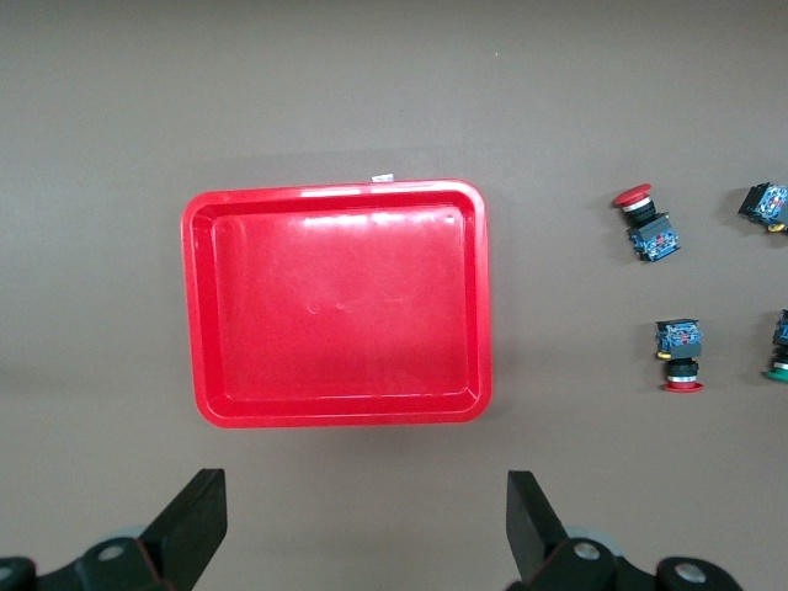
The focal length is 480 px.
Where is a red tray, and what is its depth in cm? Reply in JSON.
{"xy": [339, 301], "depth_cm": 54.3}
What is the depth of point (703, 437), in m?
0.540
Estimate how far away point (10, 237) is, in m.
0.555
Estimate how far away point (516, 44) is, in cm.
50.9
